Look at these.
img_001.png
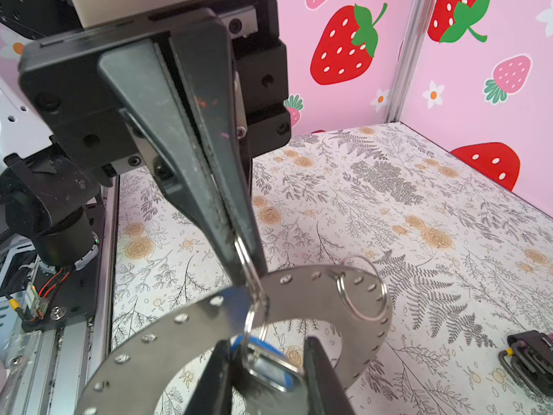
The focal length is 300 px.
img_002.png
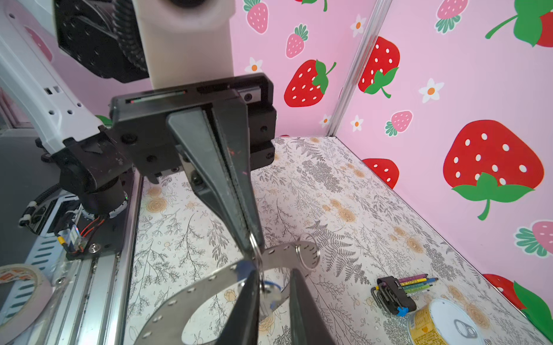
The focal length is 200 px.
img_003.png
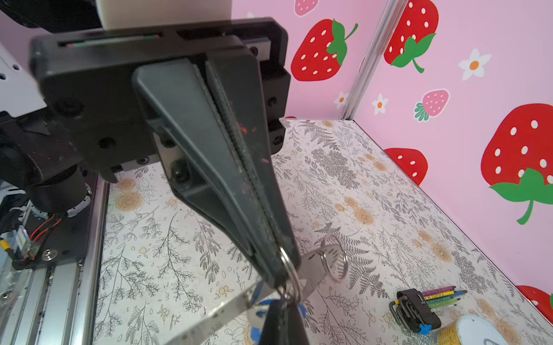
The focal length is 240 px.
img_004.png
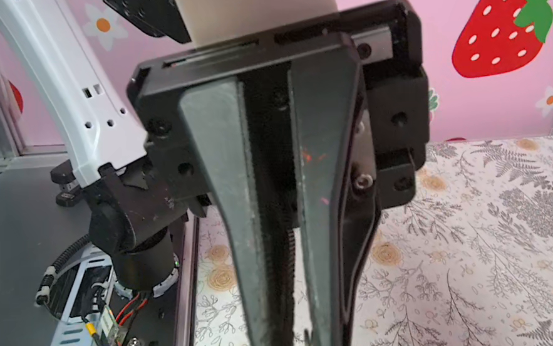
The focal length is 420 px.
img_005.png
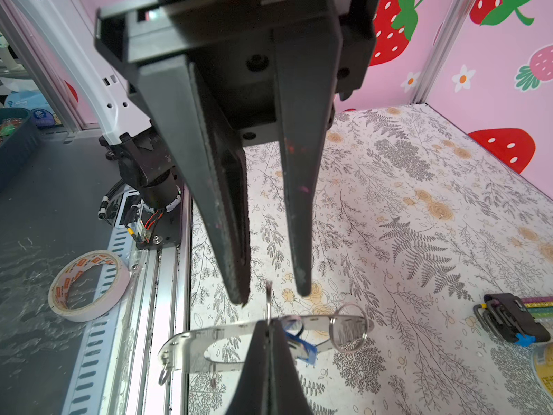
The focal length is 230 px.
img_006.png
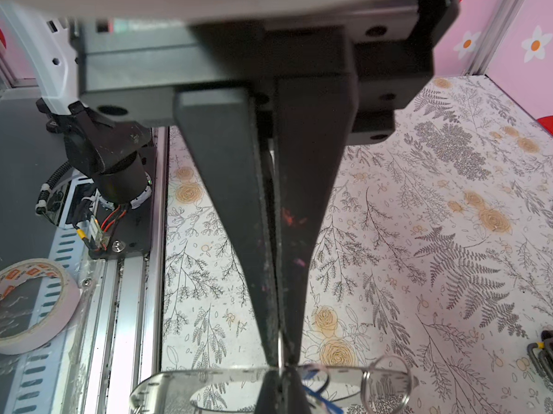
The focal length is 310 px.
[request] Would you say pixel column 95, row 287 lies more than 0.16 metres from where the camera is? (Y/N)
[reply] Y
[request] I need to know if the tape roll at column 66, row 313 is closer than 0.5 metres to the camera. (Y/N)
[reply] Y
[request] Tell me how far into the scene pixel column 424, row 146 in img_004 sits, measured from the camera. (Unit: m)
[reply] 0.153
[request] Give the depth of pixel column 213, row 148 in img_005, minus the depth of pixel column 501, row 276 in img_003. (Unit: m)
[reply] -0.395
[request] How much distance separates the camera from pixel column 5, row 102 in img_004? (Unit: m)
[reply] 0.692
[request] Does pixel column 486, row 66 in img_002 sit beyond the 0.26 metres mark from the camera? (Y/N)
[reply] Y
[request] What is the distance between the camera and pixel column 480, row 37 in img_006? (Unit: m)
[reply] 0.719
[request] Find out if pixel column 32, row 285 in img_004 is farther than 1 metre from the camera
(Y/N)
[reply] N
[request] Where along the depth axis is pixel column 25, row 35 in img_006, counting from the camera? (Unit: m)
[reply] 0.279
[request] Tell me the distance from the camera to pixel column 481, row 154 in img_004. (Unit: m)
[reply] 0.712
